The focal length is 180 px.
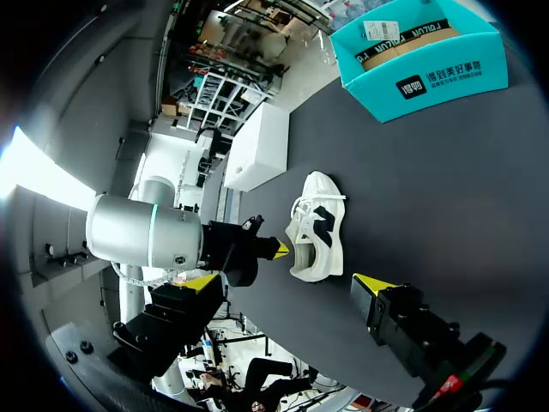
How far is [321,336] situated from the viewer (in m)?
0.412

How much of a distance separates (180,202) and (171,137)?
1.968 meters

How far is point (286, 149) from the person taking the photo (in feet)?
2.315

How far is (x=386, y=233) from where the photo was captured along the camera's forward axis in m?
0.337

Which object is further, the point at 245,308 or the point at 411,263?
the point at 245,308

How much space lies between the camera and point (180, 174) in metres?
3.570

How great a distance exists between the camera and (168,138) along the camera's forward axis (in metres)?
3.891

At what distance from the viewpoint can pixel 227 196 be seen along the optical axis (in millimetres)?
1361

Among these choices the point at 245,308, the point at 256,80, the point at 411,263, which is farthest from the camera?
the point at 256,80

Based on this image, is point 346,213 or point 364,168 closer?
point 364,168

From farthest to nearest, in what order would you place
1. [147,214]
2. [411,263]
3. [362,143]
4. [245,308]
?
[245,308] > [362,143] > [411,263] > [147,214]

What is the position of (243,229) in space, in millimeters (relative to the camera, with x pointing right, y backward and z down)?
(-80, -317, 33)

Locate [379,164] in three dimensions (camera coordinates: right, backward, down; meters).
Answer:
(0.215, -0.371, -0.109)

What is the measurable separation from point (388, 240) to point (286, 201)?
402mm

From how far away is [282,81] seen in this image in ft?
9.262

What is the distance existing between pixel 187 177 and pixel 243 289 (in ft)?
12.804

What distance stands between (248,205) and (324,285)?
24.89 inches

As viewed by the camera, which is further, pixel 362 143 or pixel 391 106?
pixel 362 143

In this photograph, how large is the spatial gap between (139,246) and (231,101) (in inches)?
161.35

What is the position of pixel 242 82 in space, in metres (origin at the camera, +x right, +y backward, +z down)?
(-0.843, -2.674, -2.399)

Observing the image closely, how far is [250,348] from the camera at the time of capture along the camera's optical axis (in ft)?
7.360

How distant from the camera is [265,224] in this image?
2.503ft

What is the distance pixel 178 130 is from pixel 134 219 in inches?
208.23
